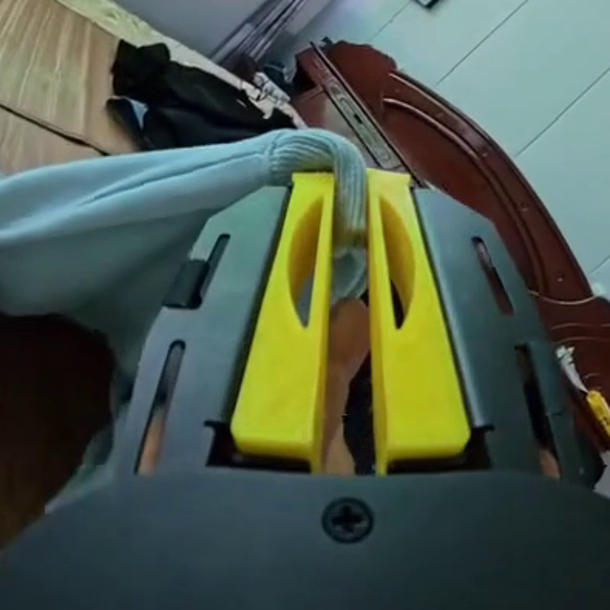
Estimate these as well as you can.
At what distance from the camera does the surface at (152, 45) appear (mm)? 1120 mm.
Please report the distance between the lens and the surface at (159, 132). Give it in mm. 926 mm.
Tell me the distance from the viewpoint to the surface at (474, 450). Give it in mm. 67 mm.
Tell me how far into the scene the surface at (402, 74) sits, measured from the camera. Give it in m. 1.788 m.
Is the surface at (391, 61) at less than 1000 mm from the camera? Nope.
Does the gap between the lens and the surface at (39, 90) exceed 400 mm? Yep.
